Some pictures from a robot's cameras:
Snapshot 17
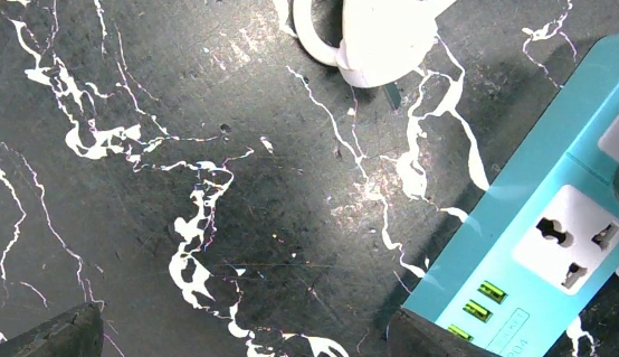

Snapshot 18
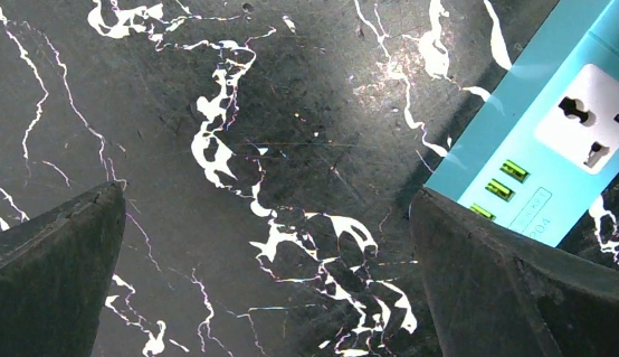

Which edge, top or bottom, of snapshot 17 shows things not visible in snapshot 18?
Top

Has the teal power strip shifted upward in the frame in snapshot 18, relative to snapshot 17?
Yes

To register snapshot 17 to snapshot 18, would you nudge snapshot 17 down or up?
Up

